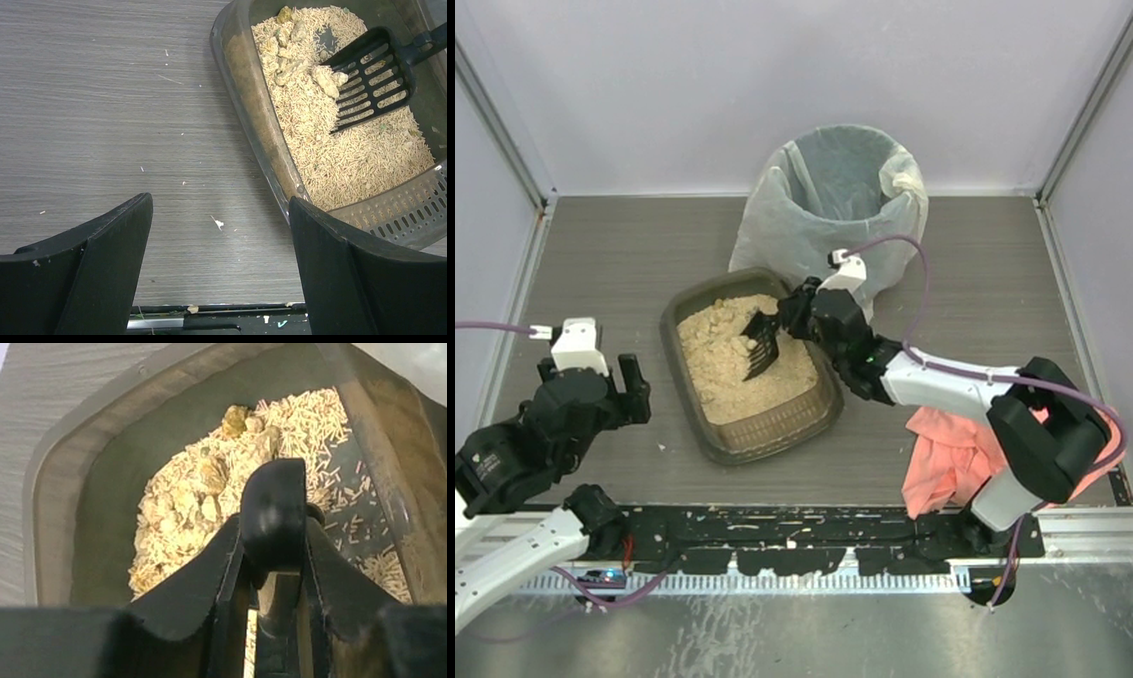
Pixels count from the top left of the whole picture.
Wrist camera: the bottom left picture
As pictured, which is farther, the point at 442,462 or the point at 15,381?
the point at 15,381

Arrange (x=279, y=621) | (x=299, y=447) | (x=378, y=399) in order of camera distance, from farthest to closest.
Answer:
(x=299, y=447), (x=378, y=399), (x=279, y=621)

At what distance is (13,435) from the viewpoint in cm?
55.8

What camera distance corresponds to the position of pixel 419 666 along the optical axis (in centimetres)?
3.2

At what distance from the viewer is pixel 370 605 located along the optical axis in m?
0.081

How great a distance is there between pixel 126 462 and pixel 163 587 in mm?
275

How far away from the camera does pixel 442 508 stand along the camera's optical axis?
6.92 inches

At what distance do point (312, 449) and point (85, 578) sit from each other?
16.6cm

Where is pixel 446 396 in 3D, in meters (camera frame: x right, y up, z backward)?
(0.053, 0.027, -0.113)

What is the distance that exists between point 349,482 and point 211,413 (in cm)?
10.2

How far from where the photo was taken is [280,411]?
1.041ft

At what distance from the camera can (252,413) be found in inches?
12.81

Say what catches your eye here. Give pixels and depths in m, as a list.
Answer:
- scoop handle [276,512]: 0.110 m

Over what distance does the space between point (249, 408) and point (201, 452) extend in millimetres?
47

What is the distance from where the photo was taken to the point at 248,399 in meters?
0.316

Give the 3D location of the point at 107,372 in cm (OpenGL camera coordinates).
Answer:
(-10.9, 13.0, -48.0)

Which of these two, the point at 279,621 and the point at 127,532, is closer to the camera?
the point at 279,621

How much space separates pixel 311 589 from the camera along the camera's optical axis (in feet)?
0.302
